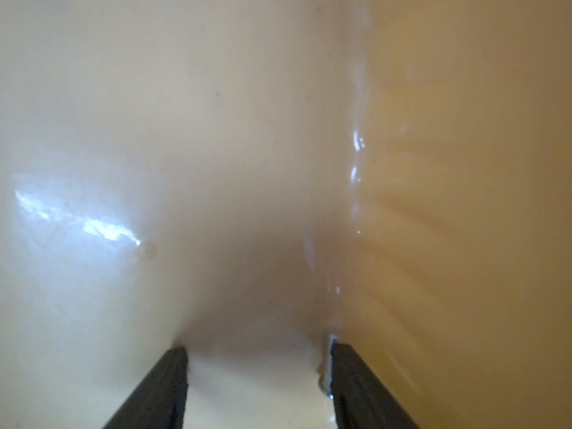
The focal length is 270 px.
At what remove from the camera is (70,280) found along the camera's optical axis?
0.248 feet

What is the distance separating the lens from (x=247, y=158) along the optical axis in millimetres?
79

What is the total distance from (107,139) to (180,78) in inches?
0.98

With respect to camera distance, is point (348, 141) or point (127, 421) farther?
point (348, 141)

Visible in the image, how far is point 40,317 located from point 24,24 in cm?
7.6

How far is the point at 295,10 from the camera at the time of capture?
0.071m

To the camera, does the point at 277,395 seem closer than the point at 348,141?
No

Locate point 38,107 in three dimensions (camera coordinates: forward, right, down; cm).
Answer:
(6.2, -6.3, -2.5)

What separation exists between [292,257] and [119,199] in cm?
5.5

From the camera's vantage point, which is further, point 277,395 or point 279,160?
point 277,395

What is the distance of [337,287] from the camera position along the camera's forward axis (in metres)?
0.099

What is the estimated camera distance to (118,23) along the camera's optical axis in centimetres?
6.1

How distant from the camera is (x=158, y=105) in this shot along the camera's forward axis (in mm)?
68

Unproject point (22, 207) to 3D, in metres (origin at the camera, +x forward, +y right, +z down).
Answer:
(0.067, -0.072, -0.002)

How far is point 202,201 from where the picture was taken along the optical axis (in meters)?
0.079

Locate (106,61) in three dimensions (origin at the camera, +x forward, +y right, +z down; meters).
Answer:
(0.063, -0.045, -0.036)

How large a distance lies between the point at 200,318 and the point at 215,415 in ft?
0.138

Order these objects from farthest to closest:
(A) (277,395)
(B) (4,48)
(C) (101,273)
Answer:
(A) (277,395), (C) (101,273), (B) (4,48)

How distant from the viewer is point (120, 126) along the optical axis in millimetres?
67

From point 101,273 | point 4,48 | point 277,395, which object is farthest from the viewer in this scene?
point 277,395

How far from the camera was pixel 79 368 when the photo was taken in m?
0.084
